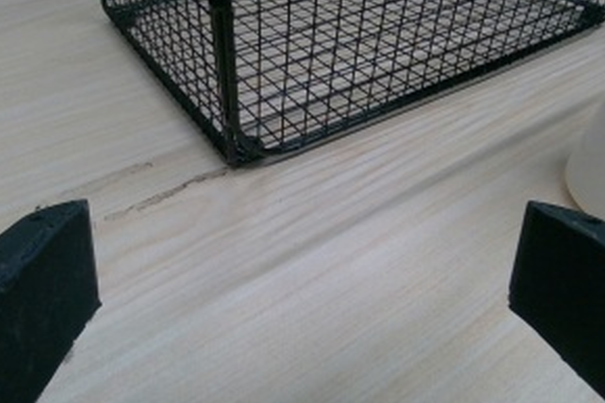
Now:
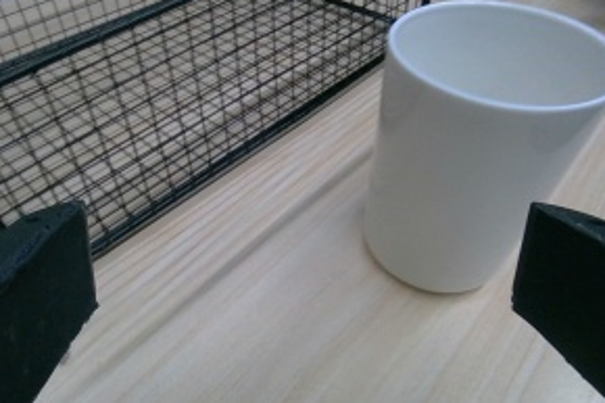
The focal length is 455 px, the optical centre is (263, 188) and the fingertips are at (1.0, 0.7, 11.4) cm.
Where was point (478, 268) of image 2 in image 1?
out of view
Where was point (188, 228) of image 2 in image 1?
[375, 149]
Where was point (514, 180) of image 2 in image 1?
out of view
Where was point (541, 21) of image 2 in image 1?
out of view
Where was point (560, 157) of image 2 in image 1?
out of view
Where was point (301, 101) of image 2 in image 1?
[485, 60]
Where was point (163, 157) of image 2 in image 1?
[352, 84]
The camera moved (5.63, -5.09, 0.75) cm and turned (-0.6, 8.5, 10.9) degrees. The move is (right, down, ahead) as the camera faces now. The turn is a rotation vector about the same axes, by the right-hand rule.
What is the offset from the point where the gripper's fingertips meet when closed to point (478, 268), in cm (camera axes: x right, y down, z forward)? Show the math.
Match in image 1: out of view, so can't triangulate
Depth by eye ≈ 18.1 cm
Right of the camera = (x − centre x) × depth ÷ focal length = (478 − 263) × 18.1 ÷ 455 = 8.6 cm
Down from the camera = (y − centre y) × depth ÷ focal length = (268 − 188) × 18.1 ÷ 455 = 3.2 cm
Offset = (right, down, depth) − fingertips = (8.6, 3.2, 18.1) − (1.0, 0.7, 11.4) = (7.6, 2.5, 6.7) cm
Between the fingers? no
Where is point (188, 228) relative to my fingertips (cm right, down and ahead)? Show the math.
Match in image 1: (375, 149)
Lens distortion: small
Corrected for the turn = (375, 149) rotated by (0.6, -8.5, -10.9) degrees = (296, 131)
Disparity in x = 296 − 188 = 108 px
Pixels from centre = 296 − 263 = 33 px
Depth = (focal length × move right − pixels from centre × move ahead) ÷ disparity = (455 × 5.63 − 33 × 0.75) ÷ 108 = (2561.65 − 24.75) ÷ 108 = 2536.9 ÷ 108 = 23.5 cm
Right of the camera = (x − centre x) × depth ÷ focal length = (188 − 263) × 23.5 ÷ 455 = -3.9 cm
Down from the camera = (y − centre y) × depth ÷ focal length = (228 − 188) × 23.5 ÷ 455 = 2.1 cm
Offset = (right, down, depth) − fingertips = (-3.9, 2.1, 23.5) − (1.0, 0.7, 11.4) = (-4.9, 1.4, 12.1) cm
Between the fingers? no
